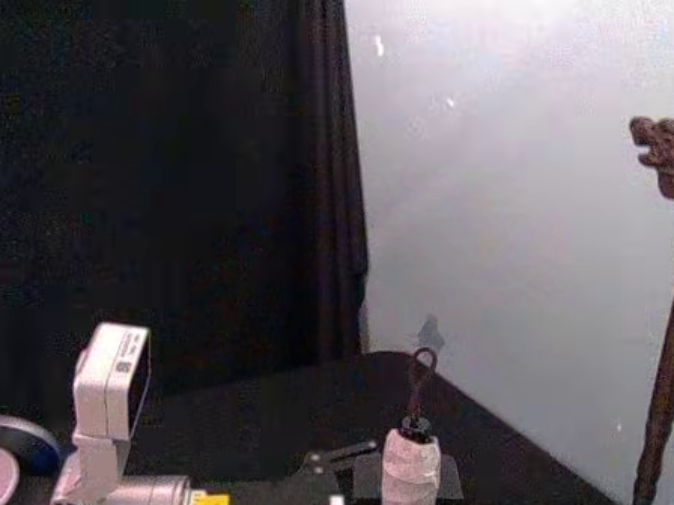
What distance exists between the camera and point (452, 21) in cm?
68.8

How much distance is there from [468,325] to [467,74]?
0.306 meters

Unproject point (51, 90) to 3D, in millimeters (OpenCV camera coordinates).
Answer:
(-359, -204, 782)

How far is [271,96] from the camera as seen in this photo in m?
0.917

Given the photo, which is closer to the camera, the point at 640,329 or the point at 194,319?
the point at 640,329

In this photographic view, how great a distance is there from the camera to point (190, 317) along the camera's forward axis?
91.3cm

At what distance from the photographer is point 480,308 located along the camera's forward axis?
28.30 inches

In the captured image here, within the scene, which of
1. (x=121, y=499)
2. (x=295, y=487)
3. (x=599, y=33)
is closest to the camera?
(x=121, y=499)

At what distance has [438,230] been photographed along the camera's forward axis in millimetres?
780

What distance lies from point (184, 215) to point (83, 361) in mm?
634

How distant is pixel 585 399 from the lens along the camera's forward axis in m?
0.573

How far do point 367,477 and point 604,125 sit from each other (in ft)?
1.522

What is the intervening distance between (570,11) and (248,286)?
0.610m

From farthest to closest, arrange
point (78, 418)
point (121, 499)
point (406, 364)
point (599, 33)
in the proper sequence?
point (406, 364) → point (599, 33) → point (121, 499) → point (78, 418)

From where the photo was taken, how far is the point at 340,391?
798 mm

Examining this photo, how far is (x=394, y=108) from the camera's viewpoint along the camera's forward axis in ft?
2.737

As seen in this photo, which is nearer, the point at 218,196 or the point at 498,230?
the point at 498,230

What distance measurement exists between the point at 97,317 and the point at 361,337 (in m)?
0.430

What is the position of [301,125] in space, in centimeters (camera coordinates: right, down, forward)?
(-5.4, -19.9, 94.7)

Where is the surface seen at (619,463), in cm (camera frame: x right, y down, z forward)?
(27.2, 20.4, 54.3)

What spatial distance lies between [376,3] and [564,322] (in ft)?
1.695

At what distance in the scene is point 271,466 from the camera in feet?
2.094

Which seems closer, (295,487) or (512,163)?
(295,487)
